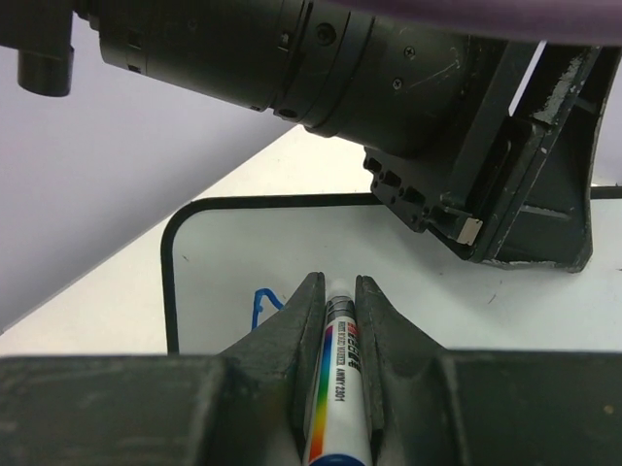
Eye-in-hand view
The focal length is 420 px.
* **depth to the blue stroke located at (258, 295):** 19cm.
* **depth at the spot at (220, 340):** 20cm.
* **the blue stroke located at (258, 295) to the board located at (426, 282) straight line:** 8cm.
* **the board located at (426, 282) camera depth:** 18cm.
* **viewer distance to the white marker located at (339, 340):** 11cm.
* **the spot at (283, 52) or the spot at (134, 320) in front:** The spot at (283, 52).
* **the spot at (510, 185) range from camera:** 13cm.
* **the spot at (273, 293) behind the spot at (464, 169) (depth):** 6cm.
